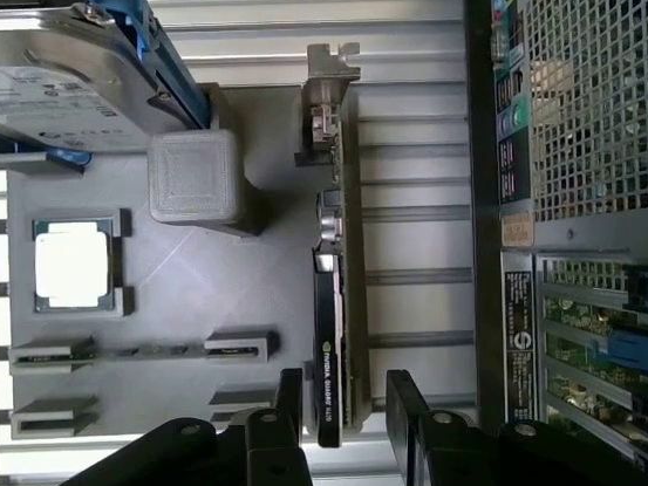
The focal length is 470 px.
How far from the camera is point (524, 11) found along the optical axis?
0.233 m

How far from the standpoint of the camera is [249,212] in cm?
23.8

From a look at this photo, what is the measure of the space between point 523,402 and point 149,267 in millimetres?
235

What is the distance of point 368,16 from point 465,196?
0.424 ft

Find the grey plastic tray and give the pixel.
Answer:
[172, 296]

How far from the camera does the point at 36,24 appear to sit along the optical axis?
135 millimetres

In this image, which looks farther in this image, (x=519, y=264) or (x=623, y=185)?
(x=519, y=264)

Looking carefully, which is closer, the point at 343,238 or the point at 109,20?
the point at 109,20

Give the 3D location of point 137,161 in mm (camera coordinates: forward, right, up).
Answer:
(278, -113, 50)

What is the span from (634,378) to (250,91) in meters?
0.242

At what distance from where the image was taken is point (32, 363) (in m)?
0.251

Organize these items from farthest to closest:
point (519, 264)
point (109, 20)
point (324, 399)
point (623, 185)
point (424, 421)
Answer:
point (519, 264), point (324, 399), point (623, 185), point (109, 20), point (424, 421)

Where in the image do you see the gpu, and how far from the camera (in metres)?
[329, 296], 0.208 metres

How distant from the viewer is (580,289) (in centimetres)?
22.8

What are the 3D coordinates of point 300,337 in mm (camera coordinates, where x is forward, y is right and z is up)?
(281, -14, -58)

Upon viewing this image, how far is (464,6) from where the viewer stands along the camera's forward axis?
0.278 metres

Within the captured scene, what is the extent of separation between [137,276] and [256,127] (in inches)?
4.58

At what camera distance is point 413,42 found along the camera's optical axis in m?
0.293

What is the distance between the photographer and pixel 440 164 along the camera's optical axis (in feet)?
0.957
